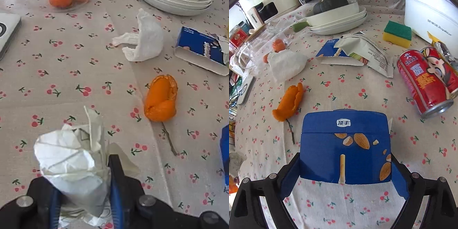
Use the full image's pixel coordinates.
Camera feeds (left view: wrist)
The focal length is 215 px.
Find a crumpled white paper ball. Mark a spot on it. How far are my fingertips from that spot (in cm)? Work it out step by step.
Where the fingertips would meet: pixel (84, 163), depth ~ 13.1 cm
Crumpled white paper ball: pixel (75, 163), depth ~ 8.9 cm
Forward = object depth - fingertip depth = 8.9 - 13.1 = -4.2 cm
Right of the fingertips ~ -0.4 cm
Down from the fingertips ~ -1.1 cm
Straight-line distance = sqrt(forward**2 + right**2 + down**2) = sqrt((-4.2)**2 + (-0.4)**2 + (-1.1)**2) = 4.4 cm
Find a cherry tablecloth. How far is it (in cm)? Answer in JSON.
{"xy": [32, 83], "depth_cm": 24.4}
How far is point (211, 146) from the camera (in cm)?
22.4
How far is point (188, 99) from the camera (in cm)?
25.7
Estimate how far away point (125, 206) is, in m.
0.074
